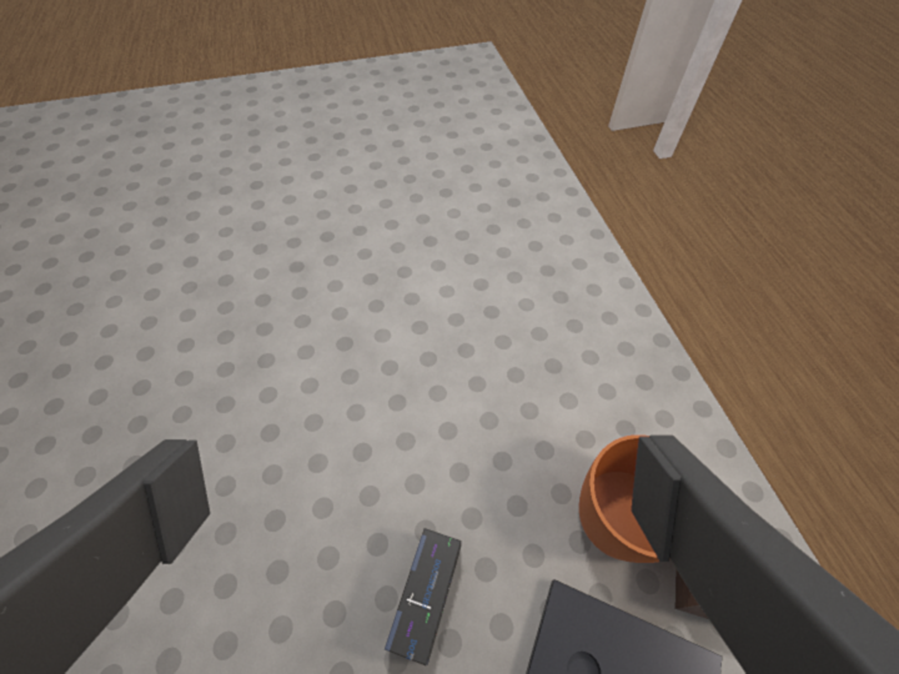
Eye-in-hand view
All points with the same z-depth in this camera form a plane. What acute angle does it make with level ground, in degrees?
33 deg
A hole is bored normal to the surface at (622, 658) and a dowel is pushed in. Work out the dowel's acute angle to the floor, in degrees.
90 deg
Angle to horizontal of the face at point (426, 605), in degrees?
0 deg
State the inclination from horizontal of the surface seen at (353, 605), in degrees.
0 deg
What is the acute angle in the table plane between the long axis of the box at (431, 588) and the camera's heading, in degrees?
18 deg
